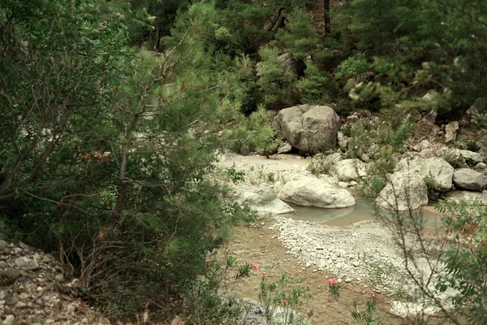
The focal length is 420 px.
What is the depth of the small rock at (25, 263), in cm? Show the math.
Edge pixels: (14, 262), (39, 264)
Physical span: about 20.8 cm
Span in the image = sqrt((39 - 14)^2 + (264 - 262)^2) = 25 px
Distance = focal length * physical span / span in the image = 420 * 20.8 / 25 = 349.4 cm
